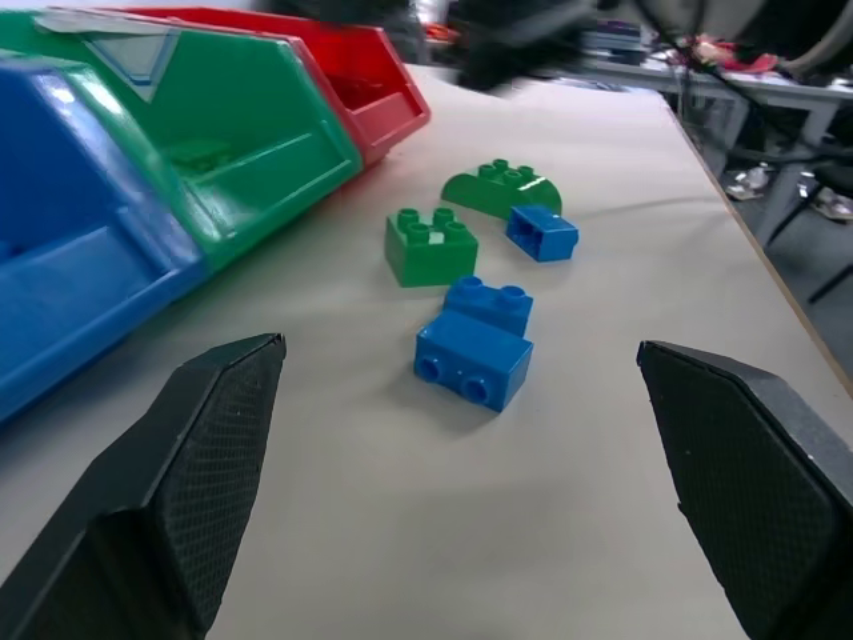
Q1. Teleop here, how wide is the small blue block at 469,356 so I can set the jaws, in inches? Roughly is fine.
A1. I'd put it at 1 in.

